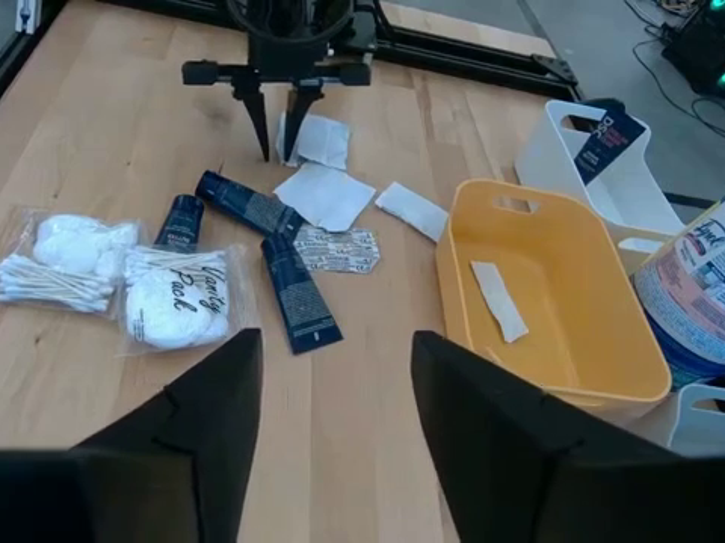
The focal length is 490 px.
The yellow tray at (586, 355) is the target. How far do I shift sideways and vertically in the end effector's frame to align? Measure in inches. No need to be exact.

right by 9 inches; down by 6 inches

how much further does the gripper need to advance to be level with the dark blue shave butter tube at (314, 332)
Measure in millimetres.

about 260 millimetres

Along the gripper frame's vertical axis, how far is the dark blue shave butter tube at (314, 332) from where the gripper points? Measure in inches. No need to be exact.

down by 5 inches

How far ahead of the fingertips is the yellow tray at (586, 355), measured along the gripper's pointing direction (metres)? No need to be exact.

about 0.28 metres

